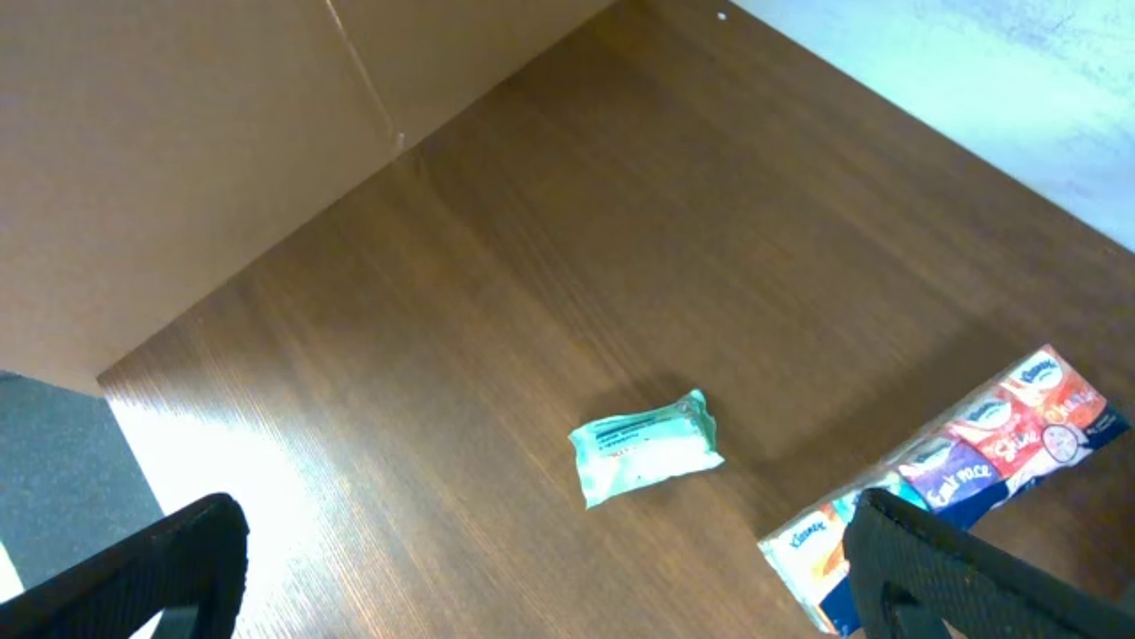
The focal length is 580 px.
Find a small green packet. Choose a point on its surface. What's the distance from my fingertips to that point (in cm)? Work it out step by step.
Where the fingertips would meet: at (563, 525), depth ≈ 9.5 cm
Small green packet: at (641, 449), depth ≈ 45.0 cm
Forward = object depth - fingertip depth = 45.0 - 9.5 = 35.5 cm
Right of the fingertips ≈ 5.7 cm
Down from the fingertips ≈ 6.6 cm
Total distance = √(forward² + right² + down²) = √(35.5² + 5.7² + 6.6²) = 36.6 cm
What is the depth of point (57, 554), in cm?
135.9
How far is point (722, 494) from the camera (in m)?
0.47
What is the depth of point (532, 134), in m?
0.64
